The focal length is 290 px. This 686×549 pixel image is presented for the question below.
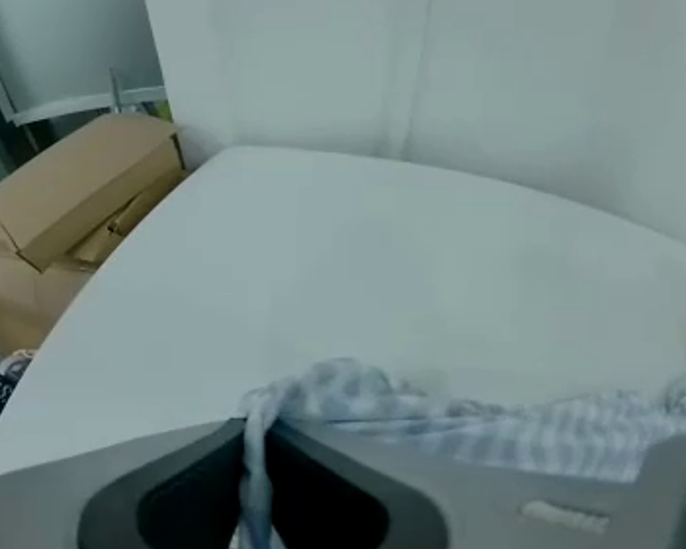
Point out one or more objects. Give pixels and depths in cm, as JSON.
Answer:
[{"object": "pants", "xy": [260, 505], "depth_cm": 9.0}]

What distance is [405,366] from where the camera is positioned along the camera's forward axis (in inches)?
9.64

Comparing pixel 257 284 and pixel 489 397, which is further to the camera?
pixel 257 284

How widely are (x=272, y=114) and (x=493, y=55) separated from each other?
1.116ft

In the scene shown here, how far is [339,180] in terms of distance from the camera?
417 millimetres

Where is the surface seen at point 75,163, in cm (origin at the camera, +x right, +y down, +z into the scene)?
(-38.6, -17.4, 30.5)

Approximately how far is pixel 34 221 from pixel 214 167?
0.28 m

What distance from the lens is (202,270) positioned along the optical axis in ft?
0.92

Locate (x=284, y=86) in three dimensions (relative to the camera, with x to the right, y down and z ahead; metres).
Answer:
(-0.074, -0.282, 0.394)

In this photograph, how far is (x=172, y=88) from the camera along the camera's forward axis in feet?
1.20

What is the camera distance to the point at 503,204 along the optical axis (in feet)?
1.41

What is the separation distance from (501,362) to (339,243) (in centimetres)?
19.8

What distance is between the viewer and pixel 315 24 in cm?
33.5

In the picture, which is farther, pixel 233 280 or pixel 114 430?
pixel 233 280

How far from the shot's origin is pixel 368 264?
0.32 metres

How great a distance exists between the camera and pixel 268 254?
307mm

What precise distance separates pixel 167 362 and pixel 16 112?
1277mm

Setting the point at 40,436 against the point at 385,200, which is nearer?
the point at 40,436
